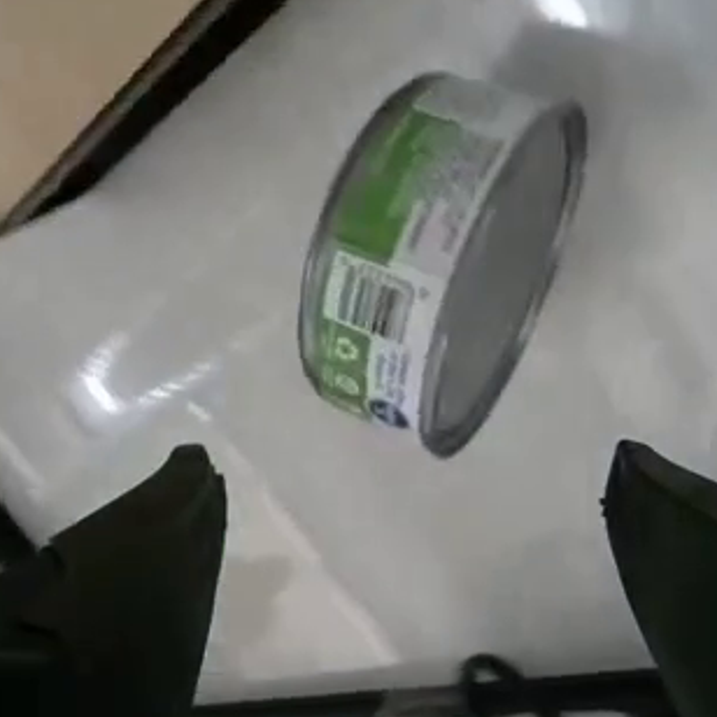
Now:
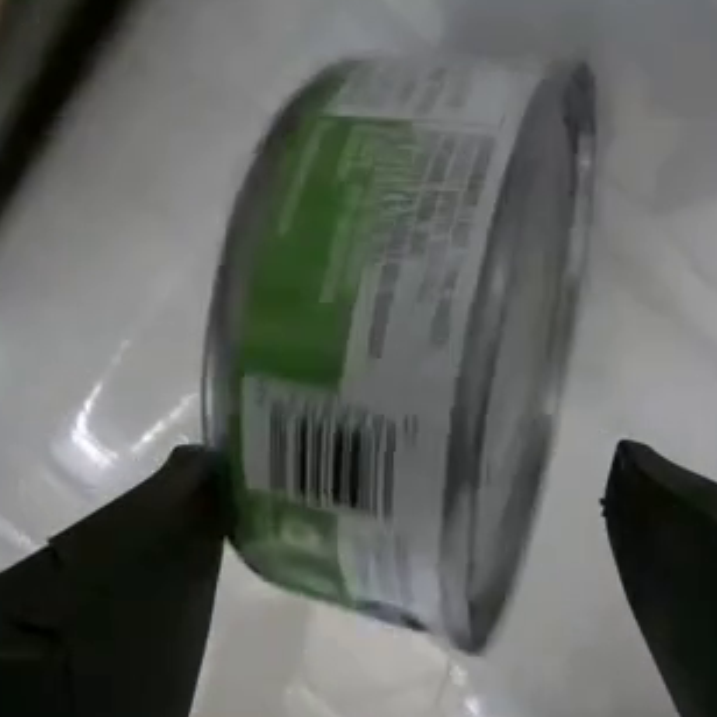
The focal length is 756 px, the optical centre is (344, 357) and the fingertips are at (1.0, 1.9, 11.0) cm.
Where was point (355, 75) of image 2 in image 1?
[434, 88]
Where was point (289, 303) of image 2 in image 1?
[369, 214]
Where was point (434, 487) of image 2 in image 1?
[428, 330]
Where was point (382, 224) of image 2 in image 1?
[431, 179]
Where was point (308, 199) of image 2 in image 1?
[392, 157]
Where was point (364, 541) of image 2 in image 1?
[384, 357]
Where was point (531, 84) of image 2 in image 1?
[532, 118]
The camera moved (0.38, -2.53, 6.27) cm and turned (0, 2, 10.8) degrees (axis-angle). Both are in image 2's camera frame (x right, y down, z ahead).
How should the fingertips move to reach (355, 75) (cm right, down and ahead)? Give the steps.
Match in image 1: (434, 88)
Lens distortion: small
Corrected for the turn = (434, 88) rotated by (0, -2, -10.8) degrees = (356, 79)
Shift in y = 79 - 75 = 4 px, too small to triangulate
Depth ~ 10.4 cm
Right of the camera = (x - centre x) * depth / focal length = (355 - 344) * 10.4 / 756 = 0.2 cm
Down from the camera = (y - centre y) * depth / focal length = (75 - 357) * 10.4 / 756 = -3.9 cm
From the fingertips = (right, down, depth) - fingertips = (0.2, -3.9, 10.4) - (1.0, 1.9, 11.0) = (-0.8, -5.8, -0.6) cm
Between the fingers? no
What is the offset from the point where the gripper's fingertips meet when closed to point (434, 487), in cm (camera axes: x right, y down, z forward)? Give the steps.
Match in image 1: (428, 330)
Lens distortion: small
Corrected for the turn = (428, 330) rotated by (0, -2, -10.8) degrees = (395, 317)
Shift in y = 317 - 487 = -170 px
Pixels from centre = 317 - 357 = -40 px
Depth = (focal length * move down - pixels from centre * move ahead) / shift = (756 * (-2.53) - (-40) * 6.27) / (-170) = (-1912.68 - (-250.8)) / (-170) = -1661.88 / (-170) = 9.8 cm
Right of the camera = (x - centre x) * depth / focal length = (434 - 344) * 9.8 / 756 = 1.2 cm
Down from the camera = (y - centre y) * depth / focal length = (487 - 357) * 9.8 / 756 = 1.7 cm
From the fingertips = (right, down, depth) - fingertips = (1.2, 1.7, 9.8) - (1.0, 1.9, 11.0) = (0.2, -0.2, -1.2) cm
Between the fingers? yes
